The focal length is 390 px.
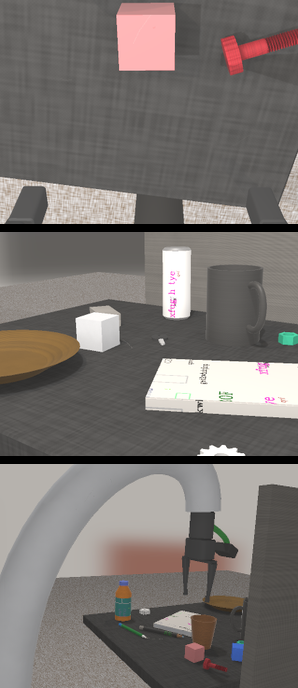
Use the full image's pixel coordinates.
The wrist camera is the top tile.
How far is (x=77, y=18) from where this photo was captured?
9.97 inches

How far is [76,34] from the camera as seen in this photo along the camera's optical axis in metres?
0.258

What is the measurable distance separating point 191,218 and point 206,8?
97.4 centimetres

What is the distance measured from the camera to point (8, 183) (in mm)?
1104

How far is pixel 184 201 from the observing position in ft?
3.658

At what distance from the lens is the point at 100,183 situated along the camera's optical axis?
31.2cm

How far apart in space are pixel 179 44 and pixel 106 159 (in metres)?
0.106

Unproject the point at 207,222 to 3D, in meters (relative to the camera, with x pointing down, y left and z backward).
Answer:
(0.324, -0.170, -1.148)

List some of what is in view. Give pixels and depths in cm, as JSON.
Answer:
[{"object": "block", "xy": [146, 36], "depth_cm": 22.4}, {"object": "bolt", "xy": [259, 47], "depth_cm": 24.1}]

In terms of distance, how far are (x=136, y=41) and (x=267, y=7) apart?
88 mm

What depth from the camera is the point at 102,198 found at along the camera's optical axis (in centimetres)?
111.8

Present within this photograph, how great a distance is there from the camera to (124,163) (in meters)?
0.303

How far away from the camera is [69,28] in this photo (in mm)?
256

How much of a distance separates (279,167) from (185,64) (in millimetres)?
111

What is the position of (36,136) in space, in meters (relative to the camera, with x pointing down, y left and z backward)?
(0.019, 0.085, -0.294)
